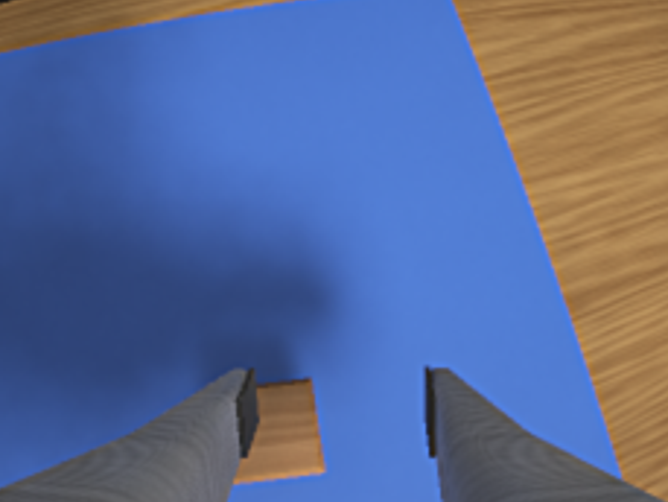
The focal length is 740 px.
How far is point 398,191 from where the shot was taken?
0.763 ft

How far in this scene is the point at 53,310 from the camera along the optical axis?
0.676 ft

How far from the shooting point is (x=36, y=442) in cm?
19.4

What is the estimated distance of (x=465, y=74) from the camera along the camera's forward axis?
0.821 ft

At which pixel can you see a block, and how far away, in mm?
(284, 433), 181 mm

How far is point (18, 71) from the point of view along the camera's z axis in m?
0.228

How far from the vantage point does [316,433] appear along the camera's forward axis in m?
0.182
